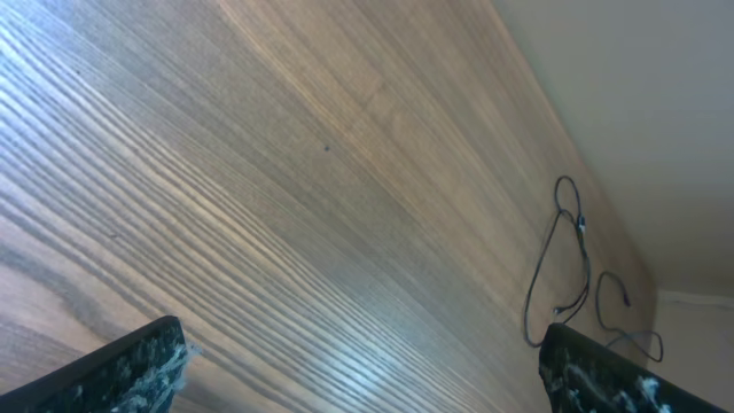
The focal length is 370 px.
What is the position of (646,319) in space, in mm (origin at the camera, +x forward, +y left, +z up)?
(887, -672, -270)

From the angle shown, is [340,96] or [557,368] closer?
[557,368]

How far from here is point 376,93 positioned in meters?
0.427

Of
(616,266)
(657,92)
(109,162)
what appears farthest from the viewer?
(616,266)

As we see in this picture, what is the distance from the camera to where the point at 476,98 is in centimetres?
54.0

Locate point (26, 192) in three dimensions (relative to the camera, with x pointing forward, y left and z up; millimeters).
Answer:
(243, 225, 10)

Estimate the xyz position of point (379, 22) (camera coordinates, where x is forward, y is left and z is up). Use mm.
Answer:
(436, -13, 218)

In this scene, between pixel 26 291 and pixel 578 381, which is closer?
pixel 578 381

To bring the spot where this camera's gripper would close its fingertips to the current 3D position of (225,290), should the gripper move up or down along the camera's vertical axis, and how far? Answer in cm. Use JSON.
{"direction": "down", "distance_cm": 3.7}

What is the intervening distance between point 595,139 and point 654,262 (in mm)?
416

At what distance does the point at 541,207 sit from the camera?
2.061ft

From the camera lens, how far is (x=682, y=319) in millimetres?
889

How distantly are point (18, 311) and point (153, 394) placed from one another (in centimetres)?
23.6

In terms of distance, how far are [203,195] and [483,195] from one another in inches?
14.88

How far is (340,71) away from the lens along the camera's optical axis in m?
0.399

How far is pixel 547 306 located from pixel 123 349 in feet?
2.183

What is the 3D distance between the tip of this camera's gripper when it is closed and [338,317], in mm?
296

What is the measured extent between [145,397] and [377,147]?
1.194 ft

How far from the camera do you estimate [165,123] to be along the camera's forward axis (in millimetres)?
295

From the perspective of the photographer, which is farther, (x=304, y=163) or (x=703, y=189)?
(x=703, y=189)

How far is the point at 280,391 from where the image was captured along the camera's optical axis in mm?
338

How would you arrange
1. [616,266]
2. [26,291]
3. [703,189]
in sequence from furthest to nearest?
[616,266] > [703,189] > [26,291]

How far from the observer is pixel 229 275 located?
12.52 inches

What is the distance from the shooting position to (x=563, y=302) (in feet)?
2.143

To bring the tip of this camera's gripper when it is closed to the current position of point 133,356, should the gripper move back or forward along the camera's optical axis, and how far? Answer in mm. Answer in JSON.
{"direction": "back", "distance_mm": 21}

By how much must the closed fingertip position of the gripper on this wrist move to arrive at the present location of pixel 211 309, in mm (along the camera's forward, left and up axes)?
(212, 128, -51)

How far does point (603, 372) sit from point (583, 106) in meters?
0.716
